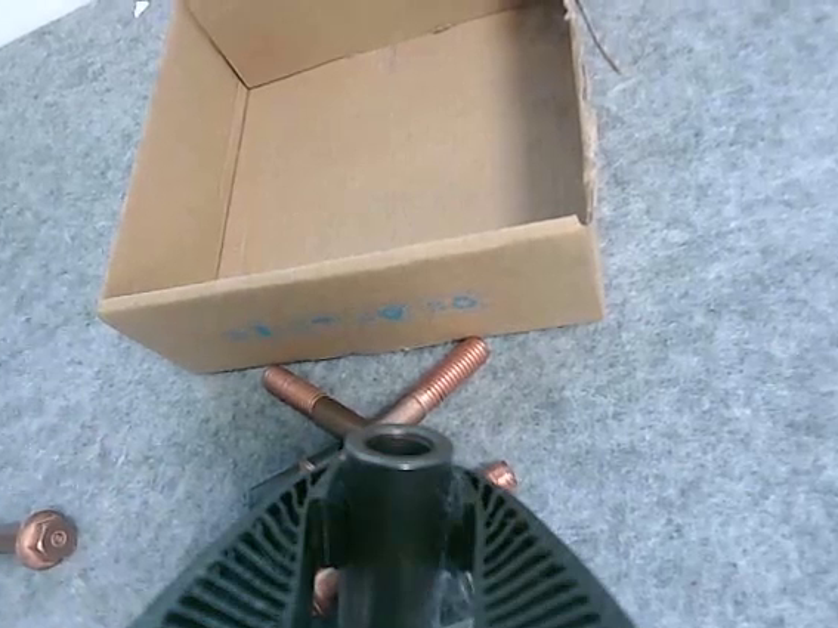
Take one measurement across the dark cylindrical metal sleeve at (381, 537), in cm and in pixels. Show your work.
True size ~ 1.8 cm
Edges: (343, 537), (445, 537)
Size in pixels = 445 - 343 = 102 px
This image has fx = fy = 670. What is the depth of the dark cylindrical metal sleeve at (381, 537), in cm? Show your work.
Depth = focal length * true size / size in pixels = 670 * 1.8 / 102 = 11.8 cm
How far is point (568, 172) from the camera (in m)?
0.231
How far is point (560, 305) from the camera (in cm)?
19.6
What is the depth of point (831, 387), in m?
0.178
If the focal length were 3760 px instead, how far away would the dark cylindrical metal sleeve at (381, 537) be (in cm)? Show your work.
Depth = focal length * true size / size in pixels = 3760 * 1.8 / 102 = 66.4 cm
